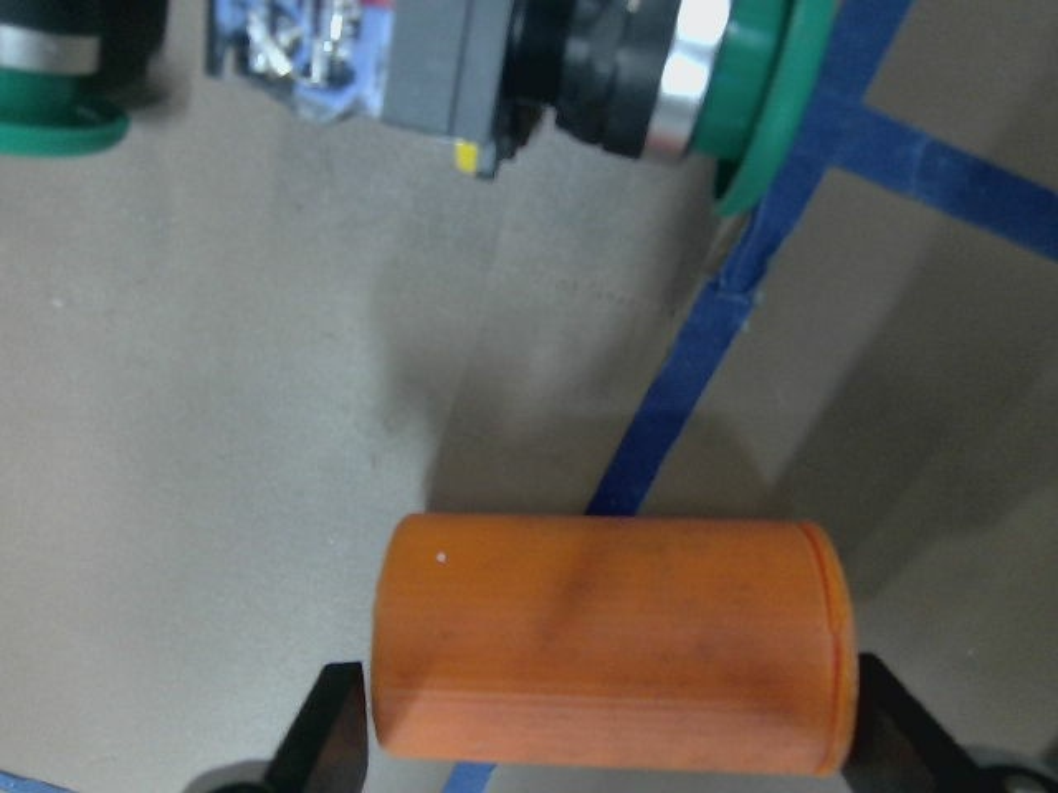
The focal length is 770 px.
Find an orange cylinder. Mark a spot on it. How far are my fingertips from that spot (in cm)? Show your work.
Where the fingertips would meet: pixel (593, 674), depth ≈ 16.0 cm
Orange cylinder: pixel (612, 643), depth ≈ 12.8 cm
Ahead = object depth - fingertip depth = 12.8 - 16.0 = -3.2 cm
Right of the fingertips ≈ 0.1 cm
Down from the fingertips ≈ -1.7 cm
Straight-line distance = √(ahead² + right² + down²) = √((-3.2)² + 0.1² + (-1.7)²) = 3.6 cm
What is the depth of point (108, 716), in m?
0.201
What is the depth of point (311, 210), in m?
0.139
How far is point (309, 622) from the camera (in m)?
0.182
